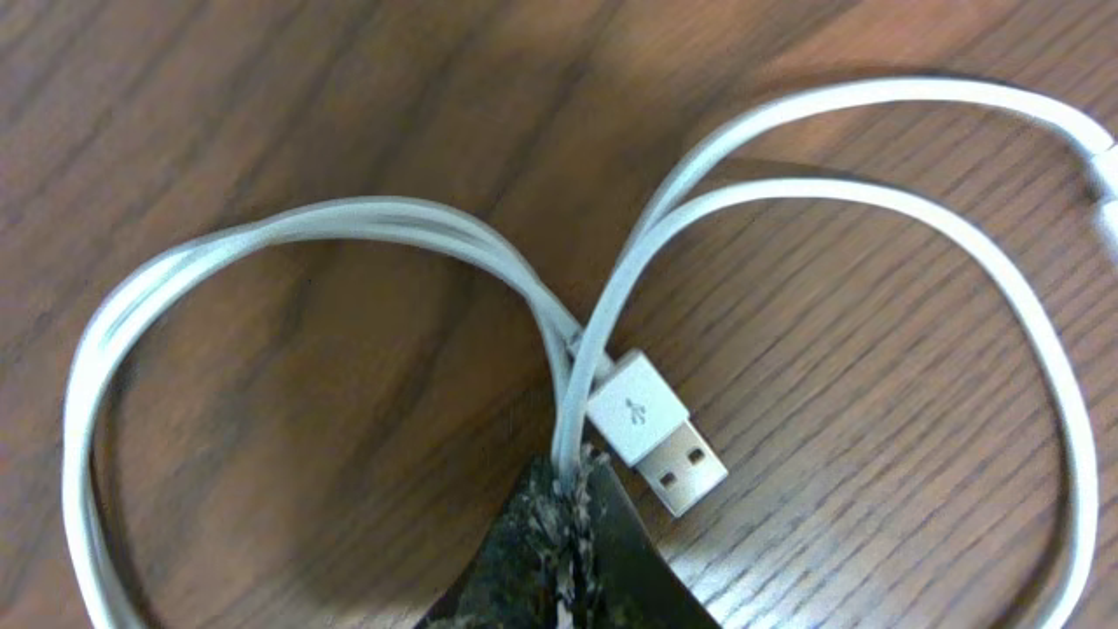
**Question:** From the camera, how far is the USB plug at (638, 413)?
**Answer:** Approx. 94 mm

**Question:** Let's figure out how wide the USB plug at (638, 413) is.
**Answer:** Approx. 13 mm

**Question:** How big is the USB plug at (638, 413) along its longest side?
**Answer:** Approx. 26 mm

